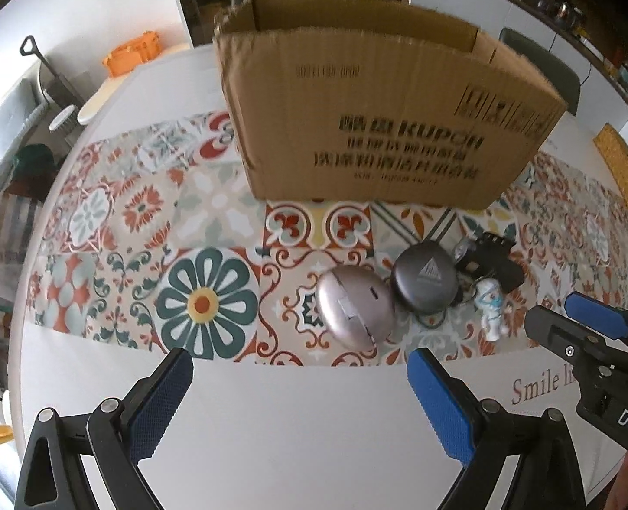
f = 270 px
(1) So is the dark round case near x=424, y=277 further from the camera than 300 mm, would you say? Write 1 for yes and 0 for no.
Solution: 0
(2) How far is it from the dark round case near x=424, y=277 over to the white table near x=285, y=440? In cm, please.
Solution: Best guess: 15.5 cm.
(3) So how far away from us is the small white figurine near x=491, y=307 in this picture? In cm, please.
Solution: 17.7 cm, roughly.
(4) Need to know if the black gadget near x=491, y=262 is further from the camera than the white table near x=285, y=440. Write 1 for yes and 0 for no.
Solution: 1
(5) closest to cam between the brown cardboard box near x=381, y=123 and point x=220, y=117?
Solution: That's the brown cardboard box near x=381, y=123.
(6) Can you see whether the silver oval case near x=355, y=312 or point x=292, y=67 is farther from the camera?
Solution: The silver oval case near x=355, y=312, by depth.
